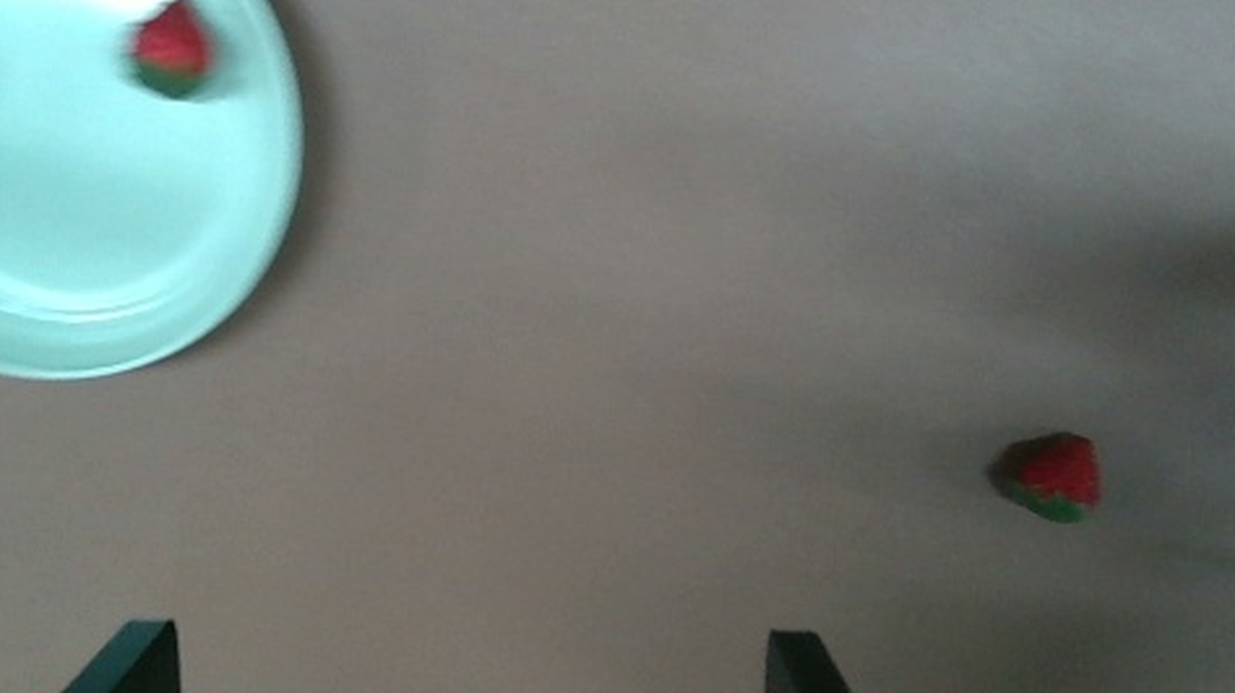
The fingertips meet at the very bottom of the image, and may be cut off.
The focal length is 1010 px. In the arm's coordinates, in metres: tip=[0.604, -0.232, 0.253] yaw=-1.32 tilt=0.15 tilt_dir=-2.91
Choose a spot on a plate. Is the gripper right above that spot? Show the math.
Plate: pixel (24, 298)
Where the gripper would land: (513, 309)
Gap right in the image ≈ -0.197 m
Gap up in the image ≈ 0.009 m
Image right, in the arm's axes = (cos(yaw), sin(yaw)) = (cos(-1.32), sin(-1.32)) = (0.248, -0.969)
Image up, in the arm's axes = (-sin(yaw), cos(yaw)) = (0.969, 0.248)
Move = gap right × image right + gap up × image up = -0.197 × (0.248, -0.969) + 0.009 × (0.969, 0.248) = (-0.040, 0.193) m
New position = tip + move = (0.604, -0.232) + (-0.040, 0.193) = (0.564, -0.039) m
Distance to move = √((-0.040)² + 0.193²) = 0.197 m
Lined up (within 0.02 m)? 0.197 ≥ 0.02, so no
